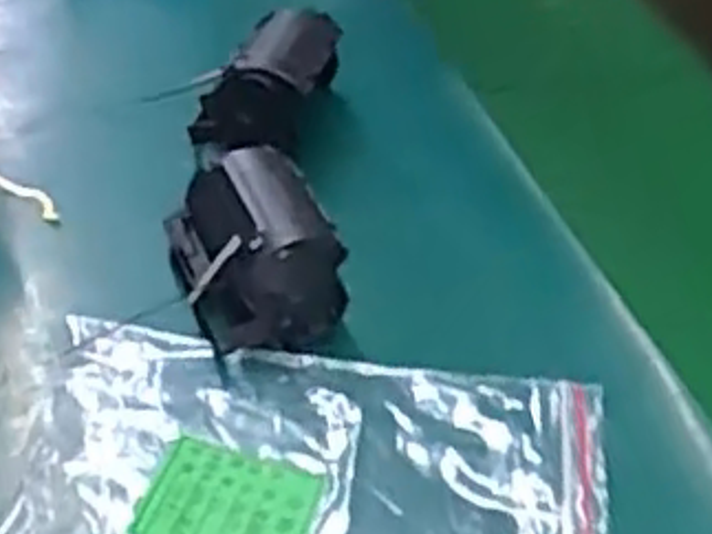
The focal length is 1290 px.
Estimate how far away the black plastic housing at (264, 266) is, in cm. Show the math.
Edge pixels: (255, 145), (255, 349)
True size ≈ 7.1 cm
Apparent size = 349 − 145 = 204 px
Distance from the camera = focal length × true size ÷ apparent size = 1290 × 7.1 ÷ 204 = 44.9 cm
